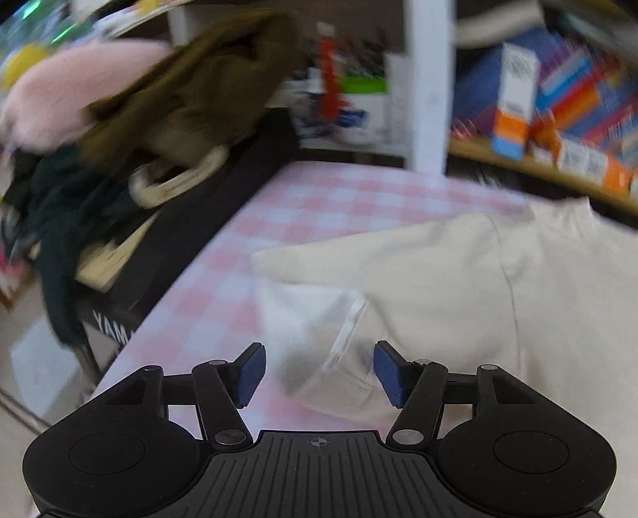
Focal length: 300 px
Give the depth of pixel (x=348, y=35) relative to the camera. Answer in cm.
That's 45 cm.
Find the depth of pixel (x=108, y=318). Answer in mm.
Approximately 242 mm.
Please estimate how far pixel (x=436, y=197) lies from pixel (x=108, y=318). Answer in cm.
The distance is about 37 cm.
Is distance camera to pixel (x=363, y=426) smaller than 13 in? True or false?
True.
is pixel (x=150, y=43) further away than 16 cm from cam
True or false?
True.
